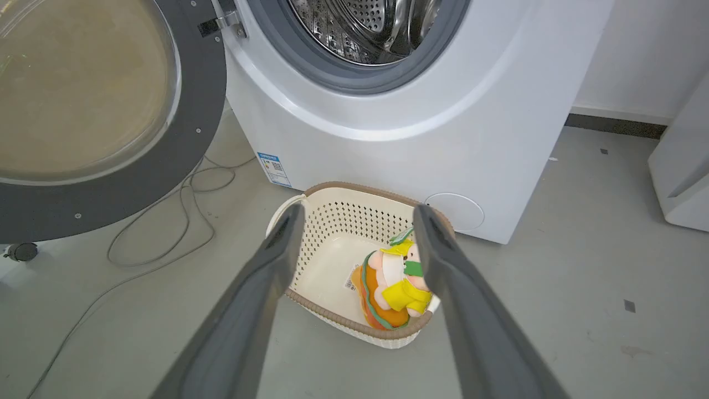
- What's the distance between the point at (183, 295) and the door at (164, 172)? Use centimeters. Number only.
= 30.3
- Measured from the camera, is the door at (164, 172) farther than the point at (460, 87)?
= yes
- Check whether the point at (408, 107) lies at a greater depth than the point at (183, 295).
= no
